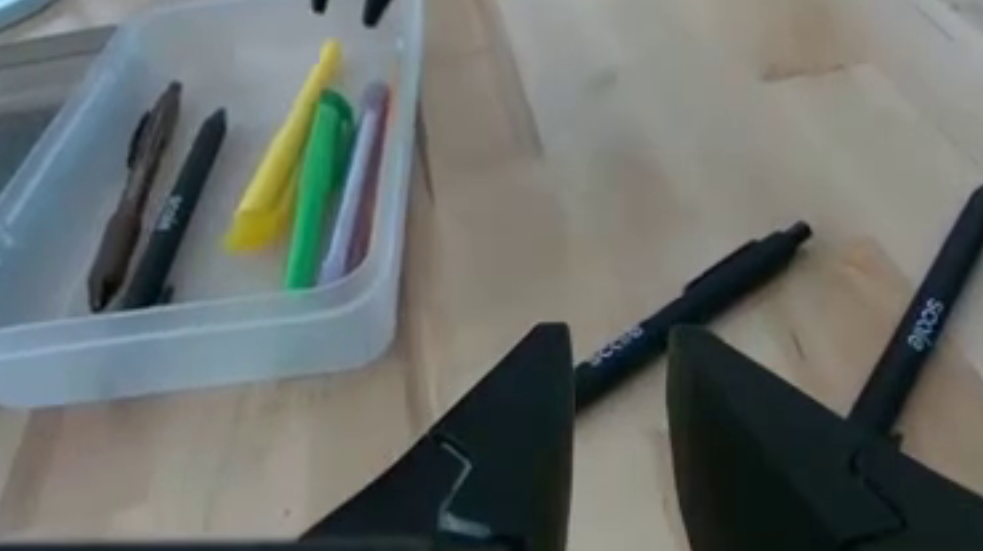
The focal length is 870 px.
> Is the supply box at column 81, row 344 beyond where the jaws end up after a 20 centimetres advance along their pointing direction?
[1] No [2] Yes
[1]
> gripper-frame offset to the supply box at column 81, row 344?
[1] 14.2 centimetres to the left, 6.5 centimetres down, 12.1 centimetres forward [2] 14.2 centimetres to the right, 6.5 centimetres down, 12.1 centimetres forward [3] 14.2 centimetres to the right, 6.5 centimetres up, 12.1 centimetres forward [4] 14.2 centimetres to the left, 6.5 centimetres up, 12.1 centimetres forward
[1]
